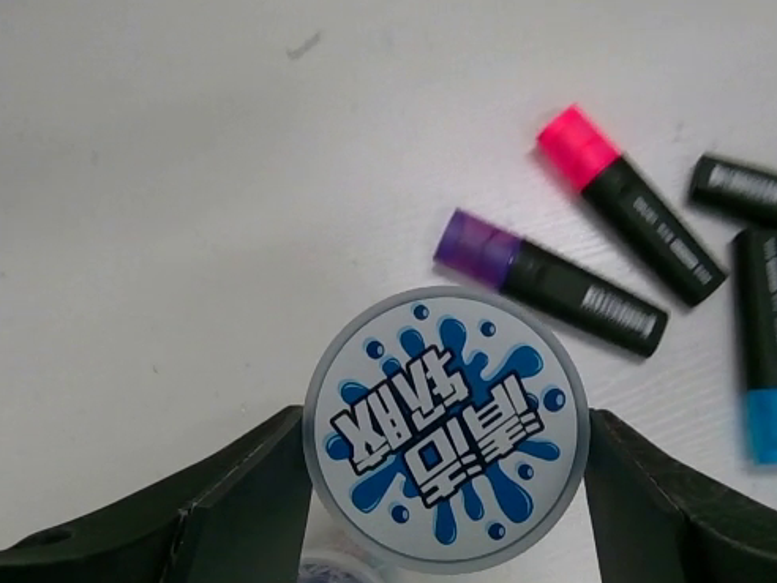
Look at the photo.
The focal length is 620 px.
**The purple cap — depth?
A) 39 centimeters
B) 26 centimeters**
B)

**Give your best guess for how wide the blue splash label is.
A) 3 centimeters
B) 4 centimeters
C) 2 centimeters
D) 6 centimeters**
D)

**Tell me the distance from the camera to the blue splash label.
A) 6 centimeters
B) 14 centimeters**
B)

